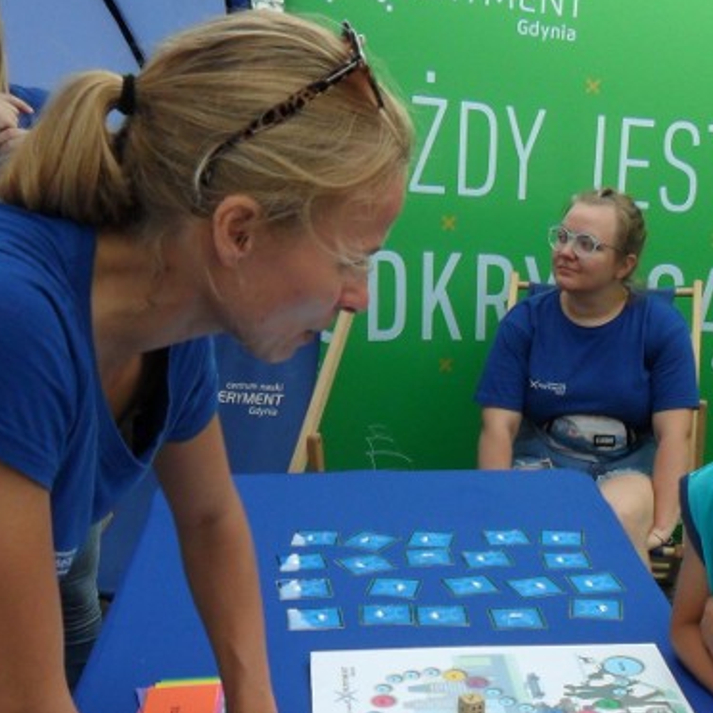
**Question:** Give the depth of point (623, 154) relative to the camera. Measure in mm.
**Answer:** 3557 millimetres

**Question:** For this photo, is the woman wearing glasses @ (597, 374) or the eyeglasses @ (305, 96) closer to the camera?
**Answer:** the eyeglasses

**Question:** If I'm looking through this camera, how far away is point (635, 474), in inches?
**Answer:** 125.0 inches

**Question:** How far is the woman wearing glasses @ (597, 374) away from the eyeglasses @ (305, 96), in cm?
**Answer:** 209.6 centimetres

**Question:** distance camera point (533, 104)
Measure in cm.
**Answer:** 346.6 centimetres

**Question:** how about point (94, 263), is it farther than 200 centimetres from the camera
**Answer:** no

